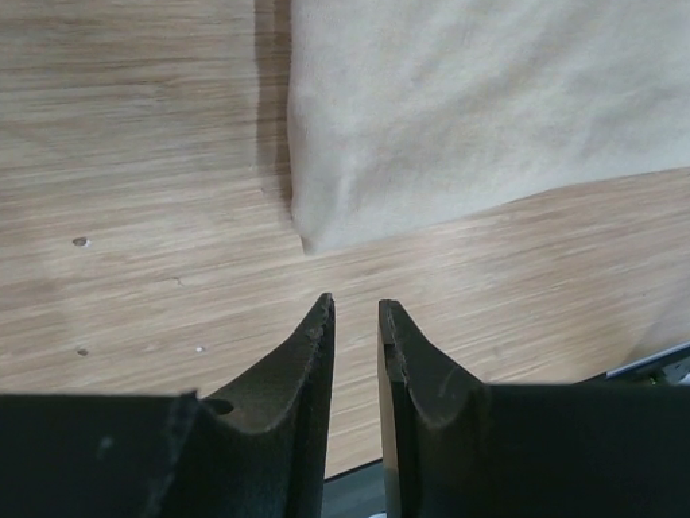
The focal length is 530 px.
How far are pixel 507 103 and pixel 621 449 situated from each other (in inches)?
6.51

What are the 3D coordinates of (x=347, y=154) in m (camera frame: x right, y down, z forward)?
(0.001, -0.033, 0.165)

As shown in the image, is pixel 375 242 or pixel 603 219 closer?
pixel 375 242

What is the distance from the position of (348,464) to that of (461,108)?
295 millimetres

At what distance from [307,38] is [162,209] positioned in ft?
0.24

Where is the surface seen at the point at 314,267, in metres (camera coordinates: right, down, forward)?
(-0.012, 0.003, 0.220)

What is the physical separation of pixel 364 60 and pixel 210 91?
0.04 meters

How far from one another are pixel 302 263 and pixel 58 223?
0.09m

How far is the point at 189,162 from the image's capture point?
0.16 m

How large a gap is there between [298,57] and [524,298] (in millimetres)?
225

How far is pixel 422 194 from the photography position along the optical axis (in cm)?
18.7

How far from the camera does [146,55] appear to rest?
135mm

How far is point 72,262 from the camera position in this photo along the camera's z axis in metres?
0.17

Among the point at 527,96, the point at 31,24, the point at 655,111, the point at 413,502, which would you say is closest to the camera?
the point at 413,502

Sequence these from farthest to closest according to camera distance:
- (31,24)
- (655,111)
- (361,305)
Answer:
1. (361,305)
2. (655,111)
3. (31,24)

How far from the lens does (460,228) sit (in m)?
0.24

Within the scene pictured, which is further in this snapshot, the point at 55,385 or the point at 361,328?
the point at 361,328

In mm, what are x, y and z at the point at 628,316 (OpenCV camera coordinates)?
(224, 45, 406)

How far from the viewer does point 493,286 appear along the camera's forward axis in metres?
0.29

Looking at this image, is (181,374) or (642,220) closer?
(181,374)

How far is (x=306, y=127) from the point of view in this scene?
0.15 meters

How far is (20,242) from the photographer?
0.16 meters

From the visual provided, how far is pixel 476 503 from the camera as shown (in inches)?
1.59
